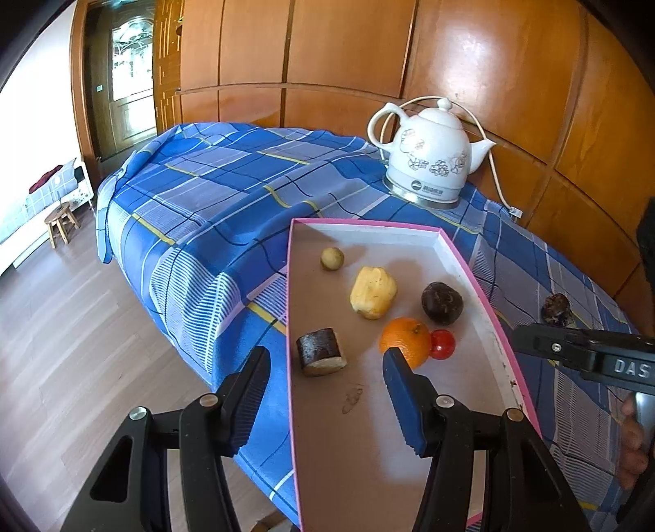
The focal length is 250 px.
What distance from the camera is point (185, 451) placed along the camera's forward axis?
0.163 feet

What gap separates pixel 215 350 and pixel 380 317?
146mm

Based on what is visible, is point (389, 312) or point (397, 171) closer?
point (389, 312)

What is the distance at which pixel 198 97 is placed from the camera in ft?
2.609

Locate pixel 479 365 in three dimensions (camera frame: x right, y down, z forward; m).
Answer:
(0.142, 0.074, 0.193)

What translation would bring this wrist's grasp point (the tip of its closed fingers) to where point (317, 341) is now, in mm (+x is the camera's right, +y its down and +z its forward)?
(-5, 3, 34)

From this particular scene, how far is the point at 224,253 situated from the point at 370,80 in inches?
22.27

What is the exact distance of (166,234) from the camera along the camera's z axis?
0.923 feet

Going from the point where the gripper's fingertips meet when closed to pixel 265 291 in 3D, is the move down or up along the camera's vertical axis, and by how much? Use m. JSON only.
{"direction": "up", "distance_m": 0.029}

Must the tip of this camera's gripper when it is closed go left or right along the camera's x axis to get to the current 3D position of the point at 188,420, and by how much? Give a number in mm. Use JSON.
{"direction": "left", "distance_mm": 43}

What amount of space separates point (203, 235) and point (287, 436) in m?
0.228

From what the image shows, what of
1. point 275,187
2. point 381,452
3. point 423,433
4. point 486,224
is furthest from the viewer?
point 486,224

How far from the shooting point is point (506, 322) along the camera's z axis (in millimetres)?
227

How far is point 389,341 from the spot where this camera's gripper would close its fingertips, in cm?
6.4

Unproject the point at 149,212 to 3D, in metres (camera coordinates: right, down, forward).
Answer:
(-0.281, -0.116, 0.318)

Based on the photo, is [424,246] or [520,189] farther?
[520,189]

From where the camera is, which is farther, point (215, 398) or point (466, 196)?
point (466, 196)

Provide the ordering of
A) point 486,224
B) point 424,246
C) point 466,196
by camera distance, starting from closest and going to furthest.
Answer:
point 424,246
point 486,224
point 466,196

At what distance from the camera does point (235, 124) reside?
67.4cm

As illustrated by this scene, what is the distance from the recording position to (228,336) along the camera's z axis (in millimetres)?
197

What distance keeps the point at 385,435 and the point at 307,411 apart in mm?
58

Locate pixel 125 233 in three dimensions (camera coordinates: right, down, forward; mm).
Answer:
(-326, -84, 306)

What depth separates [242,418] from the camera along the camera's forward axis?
75 millimetres

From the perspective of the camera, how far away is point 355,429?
0.153 m

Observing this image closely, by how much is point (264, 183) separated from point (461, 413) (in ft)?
1.374

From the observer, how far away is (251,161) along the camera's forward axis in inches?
18.37
